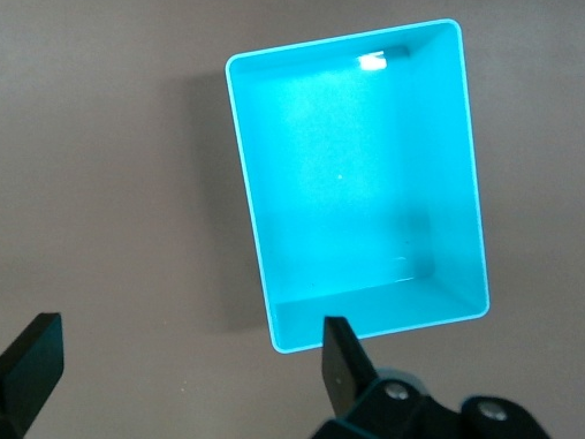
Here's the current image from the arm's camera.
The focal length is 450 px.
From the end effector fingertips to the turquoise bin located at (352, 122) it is 43.7cm.
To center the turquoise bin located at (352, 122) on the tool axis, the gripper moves 17.1cm to the right and 6.6cm up.
